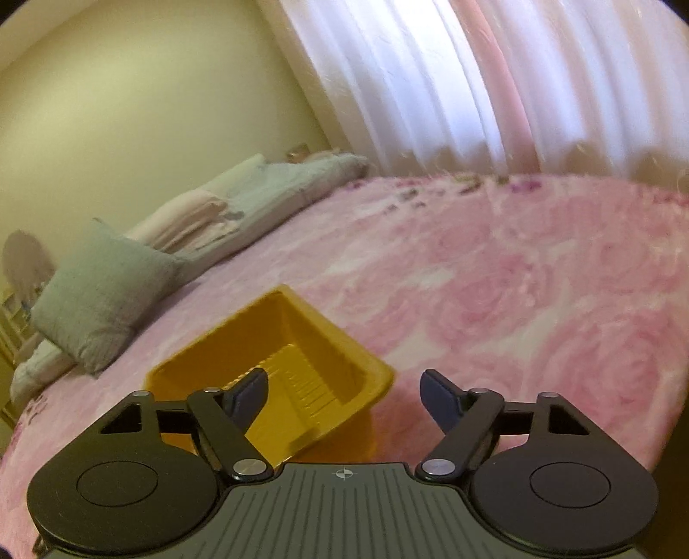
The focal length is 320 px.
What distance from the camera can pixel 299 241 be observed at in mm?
754

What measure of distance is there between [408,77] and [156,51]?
1728 mm

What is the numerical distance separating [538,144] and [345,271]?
0.876m

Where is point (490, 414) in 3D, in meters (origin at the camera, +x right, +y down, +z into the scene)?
(0.039, 0.032, 0.076)

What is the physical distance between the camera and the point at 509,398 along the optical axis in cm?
17.8

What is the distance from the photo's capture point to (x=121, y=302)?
668 mm

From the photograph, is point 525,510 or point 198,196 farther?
point 198,196

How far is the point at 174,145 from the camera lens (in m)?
1.735

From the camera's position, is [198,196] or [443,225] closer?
[443,225]

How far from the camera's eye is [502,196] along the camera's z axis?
17.43 inches

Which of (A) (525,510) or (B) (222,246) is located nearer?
(A) (525,510)

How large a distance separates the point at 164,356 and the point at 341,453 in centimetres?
50.1

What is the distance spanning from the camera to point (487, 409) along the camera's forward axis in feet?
0.259

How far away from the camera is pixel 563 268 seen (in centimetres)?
25.1

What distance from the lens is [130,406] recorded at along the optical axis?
0.074 m

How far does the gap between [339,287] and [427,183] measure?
37.8 centimetres

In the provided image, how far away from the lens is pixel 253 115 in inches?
75.34

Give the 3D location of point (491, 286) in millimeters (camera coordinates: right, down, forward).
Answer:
(141, -10, 286)

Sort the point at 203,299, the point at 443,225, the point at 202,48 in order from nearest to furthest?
the point at 443,225 → the point at 203,299 → the point at 202,48

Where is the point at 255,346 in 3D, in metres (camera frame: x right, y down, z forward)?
(-0.104, 0.058, 0.365)

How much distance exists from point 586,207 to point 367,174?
2.844 feet

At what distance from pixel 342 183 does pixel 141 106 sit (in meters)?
1.665

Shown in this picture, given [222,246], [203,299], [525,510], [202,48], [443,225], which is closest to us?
[525,510]
